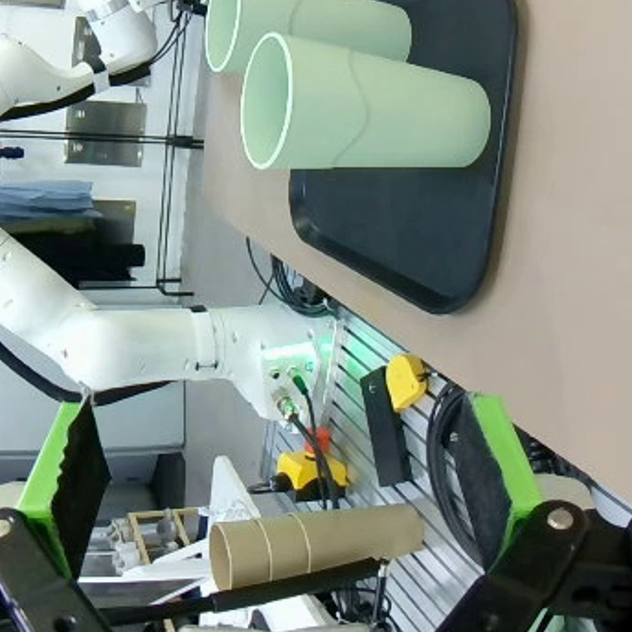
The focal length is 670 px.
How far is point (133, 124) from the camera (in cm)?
423.5
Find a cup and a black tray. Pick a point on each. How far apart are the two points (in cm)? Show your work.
Cup: at (326, 105), depth ≈ 38.6 cm
Black tray: at (412, 228), depth ≈ 53.6 cm
Gap in the image plane ≈ 11.0 cm
Depth gap = 53.6 - 38.6 = 15.0 cm
Straight-line distance = √(gap in the image plane² + depth gap²) = √(11.0² + 15.0²) = 18.6 cm
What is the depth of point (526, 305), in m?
0.411
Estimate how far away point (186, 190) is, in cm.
444.8
